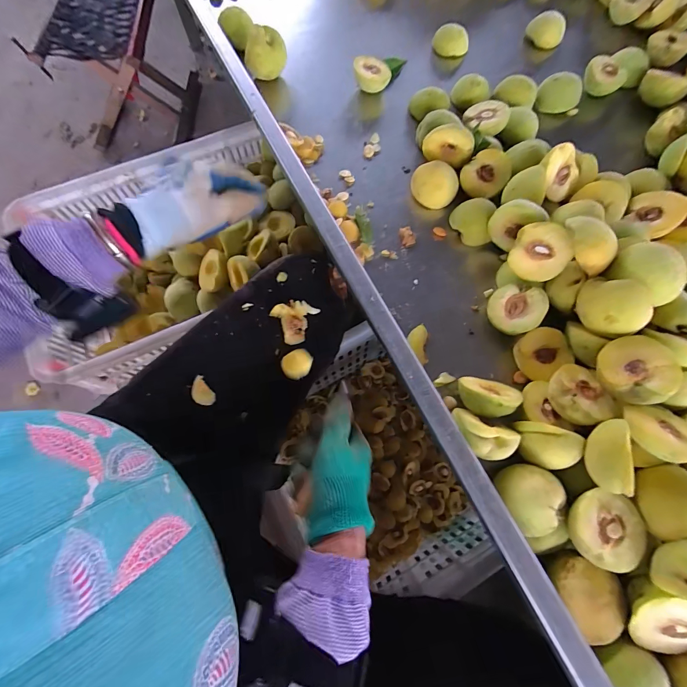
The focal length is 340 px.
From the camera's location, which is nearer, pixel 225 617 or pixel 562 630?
pixel 225 617

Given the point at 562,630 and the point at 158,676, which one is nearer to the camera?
the point at 158,676

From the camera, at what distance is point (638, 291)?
298 millimetres

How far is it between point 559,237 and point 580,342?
104mm

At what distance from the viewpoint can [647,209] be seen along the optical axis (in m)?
0.394

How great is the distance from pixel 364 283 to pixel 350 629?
0.900 ft

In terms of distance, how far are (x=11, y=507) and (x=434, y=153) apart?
0.490 m

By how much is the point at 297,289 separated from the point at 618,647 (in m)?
0.422

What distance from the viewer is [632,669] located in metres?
0.268

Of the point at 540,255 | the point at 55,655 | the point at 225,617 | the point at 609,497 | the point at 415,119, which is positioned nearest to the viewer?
the point at 55,655

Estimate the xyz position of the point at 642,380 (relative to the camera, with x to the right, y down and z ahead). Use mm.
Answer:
(249, 31, 285)

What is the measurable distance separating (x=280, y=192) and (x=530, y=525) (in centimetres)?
51.2

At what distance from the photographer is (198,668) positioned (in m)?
0.181

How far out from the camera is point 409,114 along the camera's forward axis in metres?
0.474

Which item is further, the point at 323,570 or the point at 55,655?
the point at 323,570

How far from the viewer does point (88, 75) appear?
91.9 cm

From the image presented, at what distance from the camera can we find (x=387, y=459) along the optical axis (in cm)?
60.0

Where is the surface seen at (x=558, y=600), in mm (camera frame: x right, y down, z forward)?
(159, 190, 253)

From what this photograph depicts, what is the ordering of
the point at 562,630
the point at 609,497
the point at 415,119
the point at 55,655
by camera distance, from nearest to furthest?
the point at 55,655, the point at 562,630, the point at 609,497, the point at 415,119

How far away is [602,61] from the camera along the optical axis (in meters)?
0.468

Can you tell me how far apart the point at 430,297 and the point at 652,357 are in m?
0.201

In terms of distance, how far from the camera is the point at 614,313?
0.307m

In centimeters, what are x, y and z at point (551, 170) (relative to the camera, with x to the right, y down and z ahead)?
(22.8, -19.0, 37.6)
